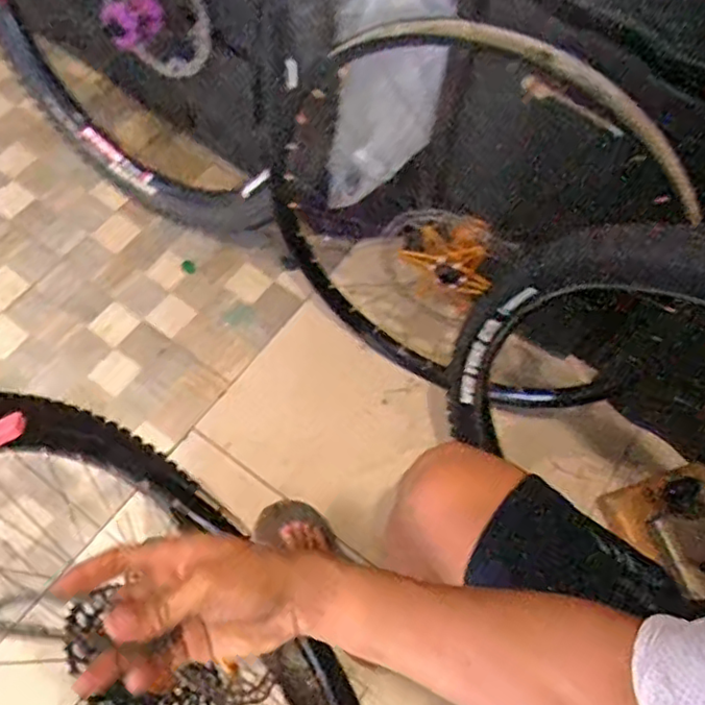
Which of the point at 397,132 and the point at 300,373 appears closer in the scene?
the point at 397,132

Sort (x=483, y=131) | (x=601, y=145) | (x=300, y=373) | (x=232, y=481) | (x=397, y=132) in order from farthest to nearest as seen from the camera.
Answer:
(x=300, y=373) > (x=232, y=481) > (x=397, y=132) > (x=483, y=131) > (x=601, y=145)

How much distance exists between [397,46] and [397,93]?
0.067 meters

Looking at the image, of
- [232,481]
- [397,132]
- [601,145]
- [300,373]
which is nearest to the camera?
[601,145]

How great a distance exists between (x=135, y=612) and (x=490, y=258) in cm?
58.4

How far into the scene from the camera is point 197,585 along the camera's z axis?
1.349 feet

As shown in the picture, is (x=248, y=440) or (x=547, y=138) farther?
(x=248, y=440)

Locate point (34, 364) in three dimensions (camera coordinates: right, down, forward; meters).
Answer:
(-0.528, 0.020, 1.111)

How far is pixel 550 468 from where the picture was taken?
43.35 inches

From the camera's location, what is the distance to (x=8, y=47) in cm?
114.6

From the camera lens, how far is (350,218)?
1062mm

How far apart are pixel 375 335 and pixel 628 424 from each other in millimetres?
447

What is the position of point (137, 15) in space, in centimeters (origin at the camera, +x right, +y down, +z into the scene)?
(-33.2, -52.0, 104.0)

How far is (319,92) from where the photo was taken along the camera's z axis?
887 millimetres

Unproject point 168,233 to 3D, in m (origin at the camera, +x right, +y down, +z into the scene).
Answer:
(-0.341, -0.221, 1.236)

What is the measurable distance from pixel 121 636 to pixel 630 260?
61.6 centimetres

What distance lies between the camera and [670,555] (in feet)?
3.134

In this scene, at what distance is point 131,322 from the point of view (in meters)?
1.160

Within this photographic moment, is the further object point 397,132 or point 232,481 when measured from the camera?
point 232,481

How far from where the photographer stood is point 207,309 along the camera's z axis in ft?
3.897

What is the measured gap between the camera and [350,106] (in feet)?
2.877

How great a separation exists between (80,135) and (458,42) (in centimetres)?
79.8

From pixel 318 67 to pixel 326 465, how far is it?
60.7cm
